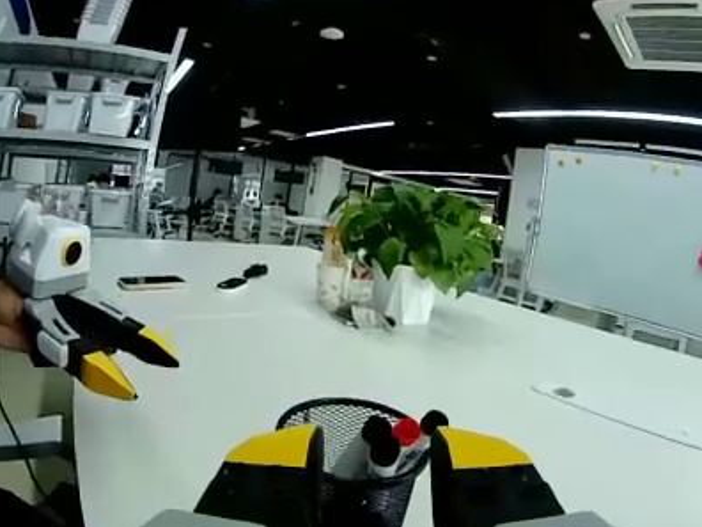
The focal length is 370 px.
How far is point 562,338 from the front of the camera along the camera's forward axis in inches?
32.24

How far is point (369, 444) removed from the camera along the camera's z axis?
0.538 ft

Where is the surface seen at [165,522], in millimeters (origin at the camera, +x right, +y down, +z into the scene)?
(-36, 49, 52)

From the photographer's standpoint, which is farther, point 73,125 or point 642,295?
point 73,125

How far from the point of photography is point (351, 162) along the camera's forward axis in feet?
18.523

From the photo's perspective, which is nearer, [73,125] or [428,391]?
[428,391]

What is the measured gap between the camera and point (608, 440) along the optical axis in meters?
0.342

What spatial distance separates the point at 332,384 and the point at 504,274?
13.043ft

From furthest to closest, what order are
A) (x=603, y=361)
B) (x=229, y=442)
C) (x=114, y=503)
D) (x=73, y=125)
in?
(x=73, y=125), (x=603, y=361), (x=229, y=442), (x=114, y=503)

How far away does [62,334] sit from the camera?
22.7 centimetres

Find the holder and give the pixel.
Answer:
(355, 503)

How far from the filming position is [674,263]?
2.959 ft

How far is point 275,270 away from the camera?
122.3 centimetres

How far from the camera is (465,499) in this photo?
69mm

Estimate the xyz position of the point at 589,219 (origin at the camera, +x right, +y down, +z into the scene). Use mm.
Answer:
(872, -162, 1164)

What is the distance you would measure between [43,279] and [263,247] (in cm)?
155.9

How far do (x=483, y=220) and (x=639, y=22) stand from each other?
211.5cm

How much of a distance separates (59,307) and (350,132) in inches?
219.76
